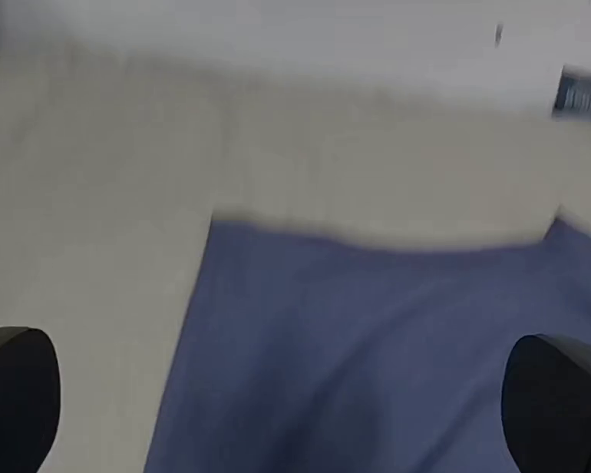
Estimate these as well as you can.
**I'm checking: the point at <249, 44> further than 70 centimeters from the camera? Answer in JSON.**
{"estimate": true}

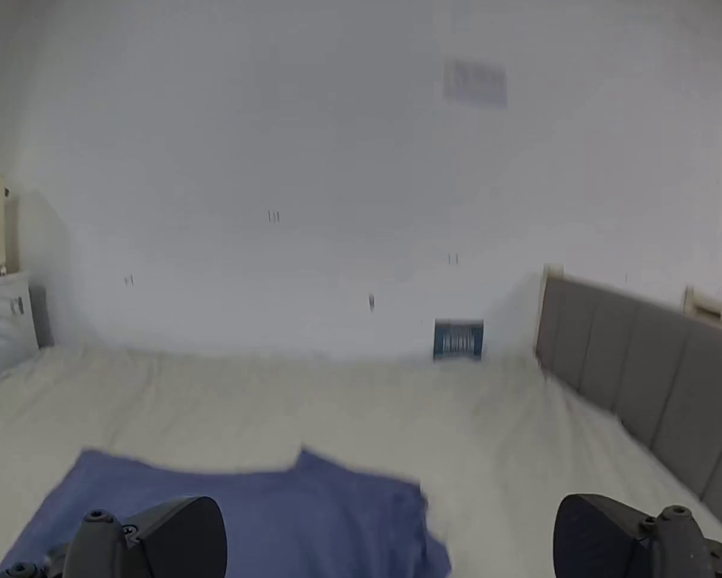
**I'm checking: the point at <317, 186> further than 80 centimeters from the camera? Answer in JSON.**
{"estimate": true}

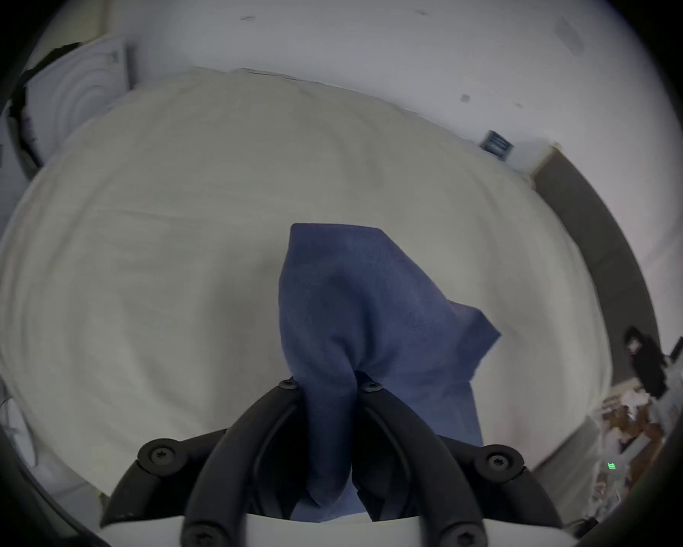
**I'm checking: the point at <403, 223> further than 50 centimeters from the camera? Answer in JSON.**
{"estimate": false}

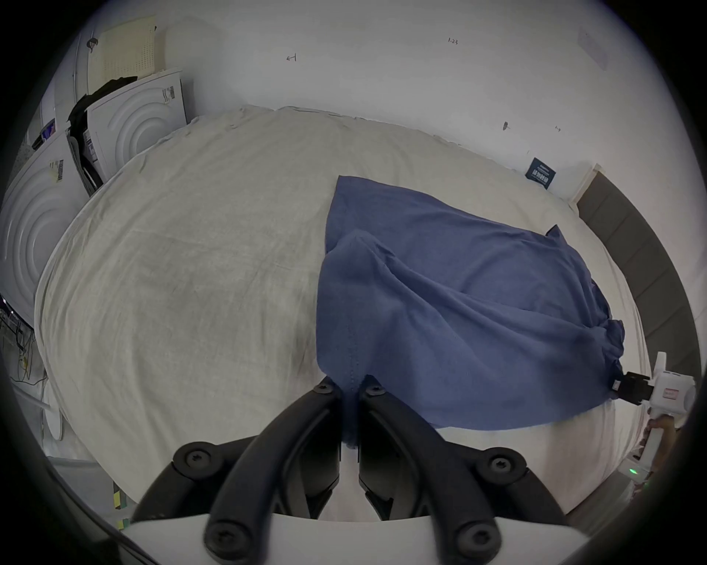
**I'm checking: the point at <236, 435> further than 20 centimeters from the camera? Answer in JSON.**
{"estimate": false}

